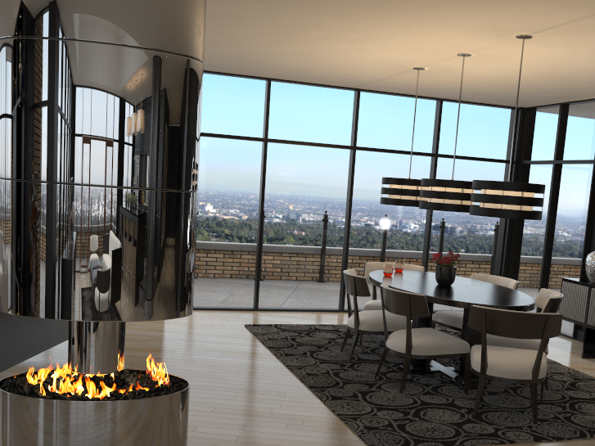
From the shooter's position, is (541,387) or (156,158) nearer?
(156,158)

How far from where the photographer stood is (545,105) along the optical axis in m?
8.97

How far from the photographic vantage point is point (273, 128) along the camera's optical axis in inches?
341

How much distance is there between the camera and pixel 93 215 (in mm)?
3173

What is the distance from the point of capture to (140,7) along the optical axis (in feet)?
10.4

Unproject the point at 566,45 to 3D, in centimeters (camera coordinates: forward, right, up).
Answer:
(554, 205, 134)

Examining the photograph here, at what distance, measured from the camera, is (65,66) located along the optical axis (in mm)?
3134

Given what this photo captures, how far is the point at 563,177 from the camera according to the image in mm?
8600

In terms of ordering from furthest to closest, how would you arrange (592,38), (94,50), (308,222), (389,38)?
(308,222) → (389,38) → (592,38) → (94,50)

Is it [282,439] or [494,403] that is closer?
[282,439]

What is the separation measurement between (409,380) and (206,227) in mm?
3583

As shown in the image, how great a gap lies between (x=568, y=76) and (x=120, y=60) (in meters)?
5.02

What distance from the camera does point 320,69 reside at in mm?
7680

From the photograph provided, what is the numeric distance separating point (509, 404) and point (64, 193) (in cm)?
367

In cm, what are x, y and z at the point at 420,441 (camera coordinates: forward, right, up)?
(438, 77, -136)

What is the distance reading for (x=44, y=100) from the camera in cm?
315

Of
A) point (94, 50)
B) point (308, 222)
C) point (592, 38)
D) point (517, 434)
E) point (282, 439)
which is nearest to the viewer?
point (94, 50)

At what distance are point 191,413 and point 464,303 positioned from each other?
7.05 ft

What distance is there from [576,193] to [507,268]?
1.56 metres

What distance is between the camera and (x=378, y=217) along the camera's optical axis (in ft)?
29.8

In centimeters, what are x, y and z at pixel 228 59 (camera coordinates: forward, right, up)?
(748, -68, 163)

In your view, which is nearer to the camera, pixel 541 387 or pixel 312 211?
pixel 541 387

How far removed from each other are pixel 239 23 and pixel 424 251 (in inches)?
178
